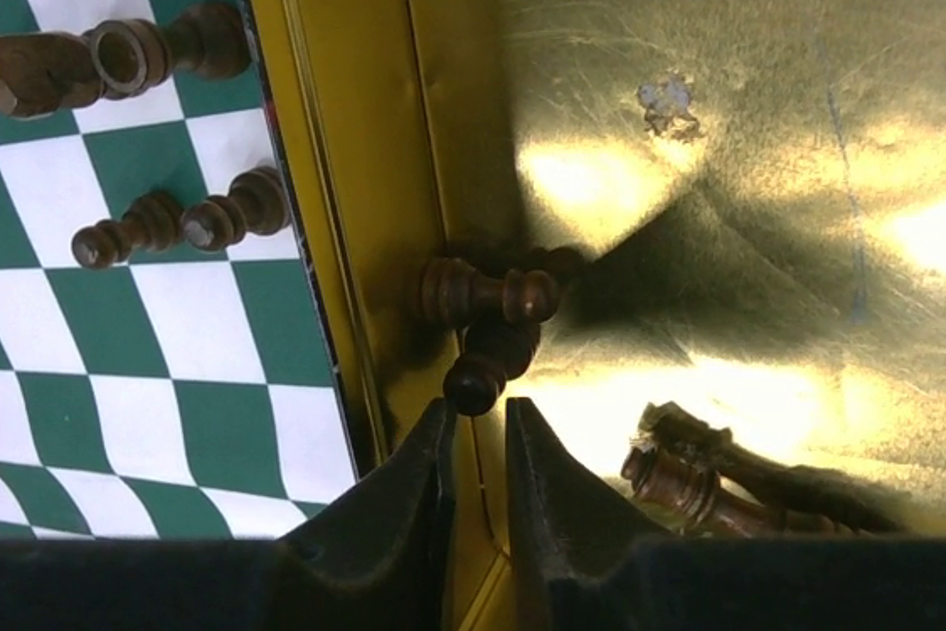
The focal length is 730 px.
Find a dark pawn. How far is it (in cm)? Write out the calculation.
Pixel: (106, 241)
Edge pixels: (77, 261), (181, 209)
Size in pixels = √((181 - 77)² + (261 - 209)²) = 116 px
Physical size ≈ 2.8 cm
Distance = focal length × physical size / size in pixels = 730 × 2.8 / 116 = 17.6 cm
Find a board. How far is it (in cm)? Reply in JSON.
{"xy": [37, 399], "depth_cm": 25.2}
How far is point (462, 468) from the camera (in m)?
0.167
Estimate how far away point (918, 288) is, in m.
0.134
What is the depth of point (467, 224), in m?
0.161
